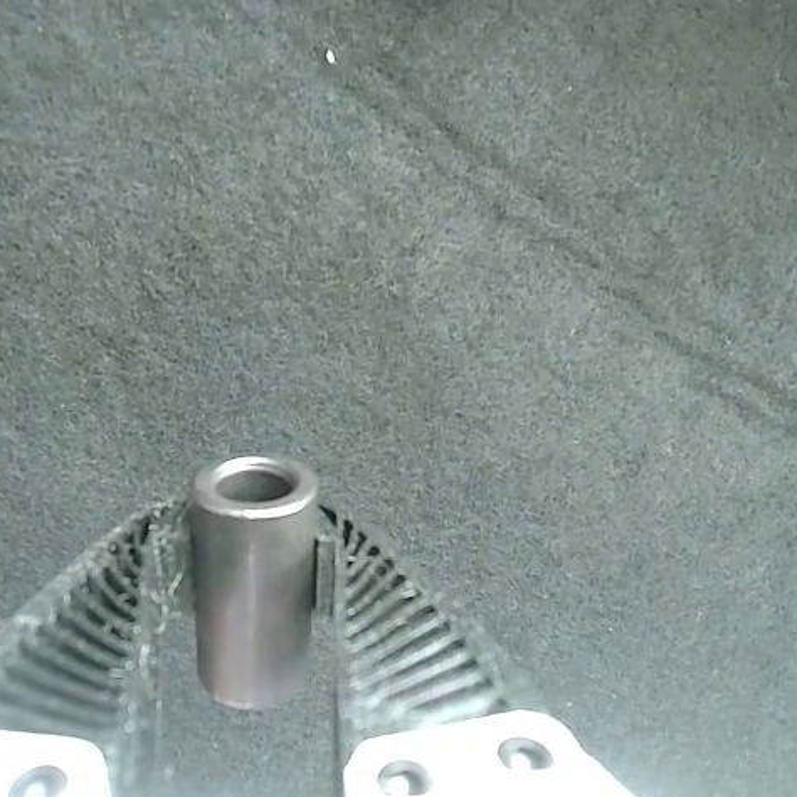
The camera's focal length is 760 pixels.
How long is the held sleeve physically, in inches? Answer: 1.7 inches.
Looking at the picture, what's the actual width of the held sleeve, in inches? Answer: 0.8 inches.
